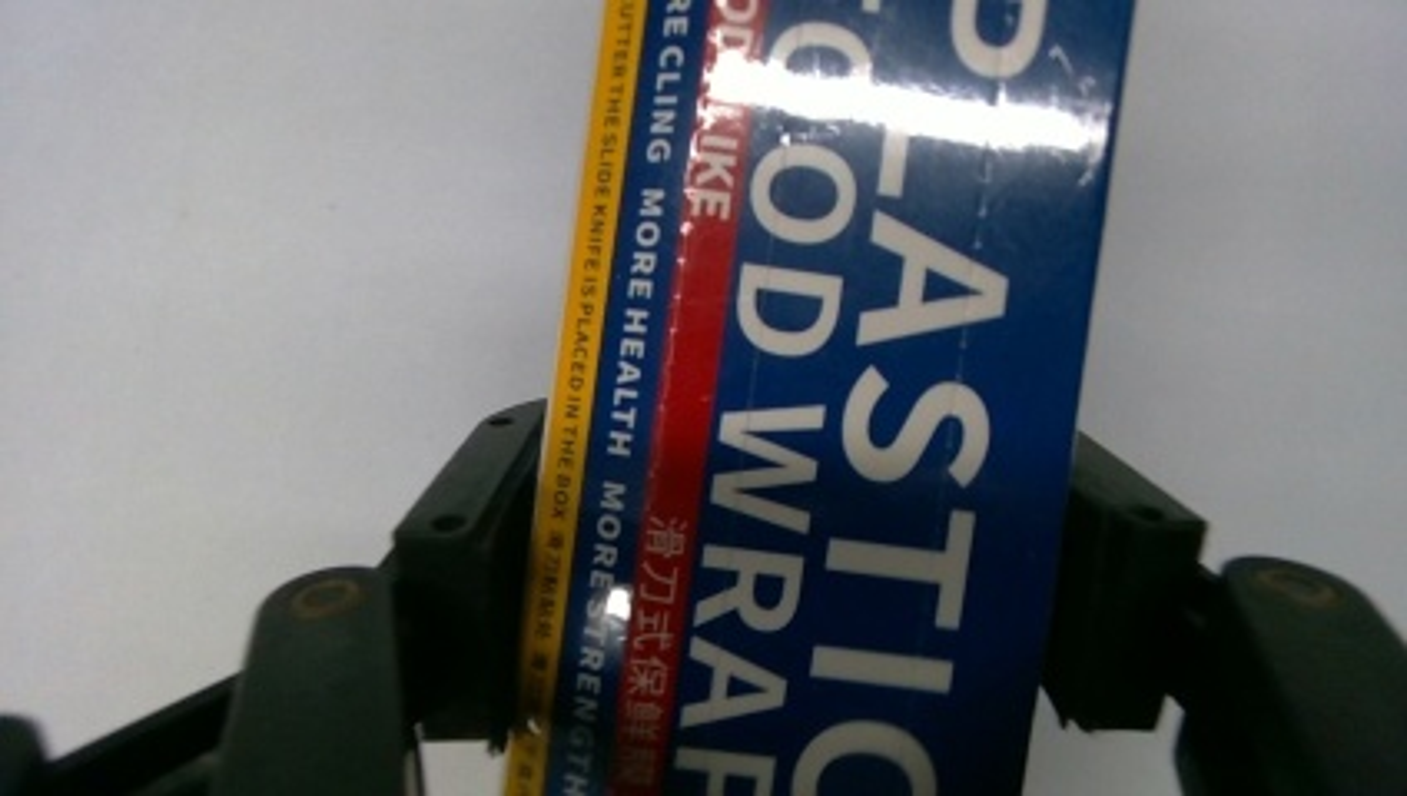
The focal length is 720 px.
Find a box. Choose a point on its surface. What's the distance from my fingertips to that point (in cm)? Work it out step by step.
Where the fingertips would meet: pixel (759, 439), depth ≈ 11.2 cm
Box: pixel (808, 442), depth ≈ 6.1 cm
Ahead = object depth - fingertip depth = 6.1 - 11.2 = -5.1 cm
Right of the fingertips ≈ 0.0 cm
Down from the fingertips ≈ -0.3 cm
Distance = √(ahead² + right² + down²) = √((-5.1)² + 0.0² + (-0.3)²) = 5.1 cm
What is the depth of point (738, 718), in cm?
6.1
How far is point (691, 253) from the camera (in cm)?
6.1
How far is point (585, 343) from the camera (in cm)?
6.3
